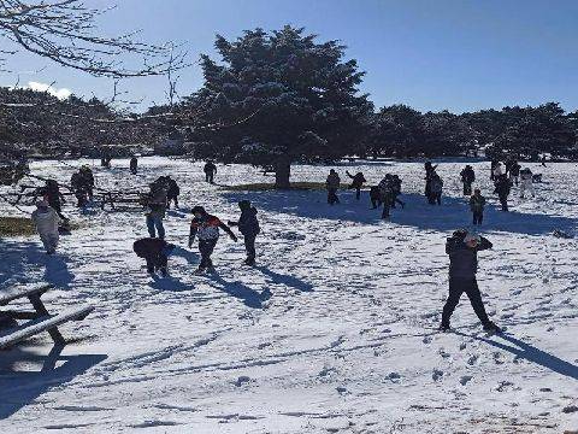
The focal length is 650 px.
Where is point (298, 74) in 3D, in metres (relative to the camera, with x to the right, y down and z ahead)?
(0.48, -7.73, 35.38)

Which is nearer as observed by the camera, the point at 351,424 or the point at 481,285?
the point at 351,424

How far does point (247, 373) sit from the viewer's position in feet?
25.0

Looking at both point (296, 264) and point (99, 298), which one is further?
point (296, 264)

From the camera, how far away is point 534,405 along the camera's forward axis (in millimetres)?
6567

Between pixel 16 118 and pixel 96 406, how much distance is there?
3002 millimetres

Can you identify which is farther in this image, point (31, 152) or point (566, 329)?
point (566, 329)

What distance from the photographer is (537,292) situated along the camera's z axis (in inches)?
459

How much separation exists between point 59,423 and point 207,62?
32605mm

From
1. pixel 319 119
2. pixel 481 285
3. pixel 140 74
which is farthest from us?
pixel 319 119

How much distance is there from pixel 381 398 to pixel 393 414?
19.1 inches

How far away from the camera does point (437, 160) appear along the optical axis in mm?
64525

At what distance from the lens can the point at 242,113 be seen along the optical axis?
110ft

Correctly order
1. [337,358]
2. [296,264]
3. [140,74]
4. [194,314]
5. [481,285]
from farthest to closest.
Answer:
[296,264] → [481,285] → [194,314] → [337,358] → [140,74]

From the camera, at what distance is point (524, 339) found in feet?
29.1

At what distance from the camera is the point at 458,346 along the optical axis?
8542 millimetres

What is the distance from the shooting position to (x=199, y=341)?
349 inches

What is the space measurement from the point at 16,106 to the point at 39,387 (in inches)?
126

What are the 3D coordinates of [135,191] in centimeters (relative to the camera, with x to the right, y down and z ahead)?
(-147, -25, 619)

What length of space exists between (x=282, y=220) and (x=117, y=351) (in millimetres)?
14839

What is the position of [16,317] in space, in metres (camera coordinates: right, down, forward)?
(-3.83, 1.41, 8.98)

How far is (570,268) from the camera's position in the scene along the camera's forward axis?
1388cm

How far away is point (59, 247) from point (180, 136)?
11335 mm
